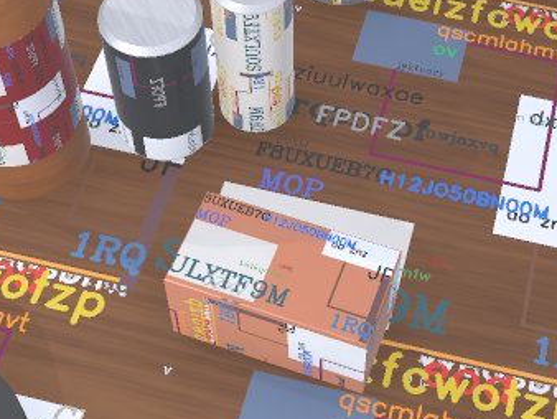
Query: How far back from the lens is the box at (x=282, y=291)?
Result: 28.0 inches
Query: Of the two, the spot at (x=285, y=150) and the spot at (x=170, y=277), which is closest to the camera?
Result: the spot at (x=170, y=277)
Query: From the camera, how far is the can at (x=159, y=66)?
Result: 29.7 inches
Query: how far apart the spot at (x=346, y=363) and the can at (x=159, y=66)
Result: 8.5 inches
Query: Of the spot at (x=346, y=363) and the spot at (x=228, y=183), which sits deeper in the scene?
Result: the spot at (x=228, y=183)
